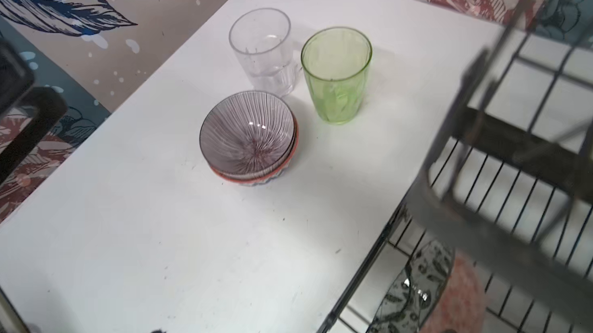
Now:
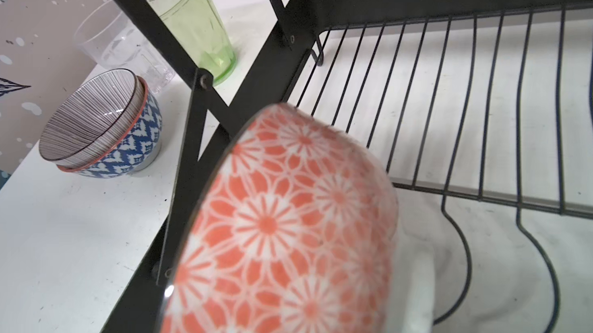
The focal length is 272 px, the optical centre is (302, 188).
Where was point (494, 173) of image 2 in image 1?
[550, 325]
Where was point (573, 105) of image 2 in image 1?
out of view
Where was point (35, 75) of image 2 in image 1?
[144, 14]
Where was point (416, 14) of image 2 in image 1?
[535, 176]
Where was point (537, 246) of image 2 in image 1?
out of view
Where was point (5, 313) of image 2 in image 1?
[127, 257]
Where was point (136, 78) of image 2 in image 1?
[294, 117]
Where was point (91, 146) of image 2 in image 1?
[256, 174]
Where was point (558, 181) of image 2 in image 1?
out of view
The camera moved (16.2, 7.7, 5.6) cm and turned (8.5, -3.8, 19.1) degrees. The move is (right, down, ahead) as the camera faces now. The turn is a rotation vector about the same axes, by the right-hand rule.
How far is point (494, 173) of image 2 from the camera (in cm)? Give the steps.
Match in image 1: (550, 325)
Lens distortion: small, but non-square pixels can throw off triangulation
Depth by eye ≈ 16.4 cm
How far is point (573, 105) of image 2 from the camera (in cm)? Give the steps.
Match in image 1: out of view, so can't triangulate
Depth by eye ≈ 16.8 cm
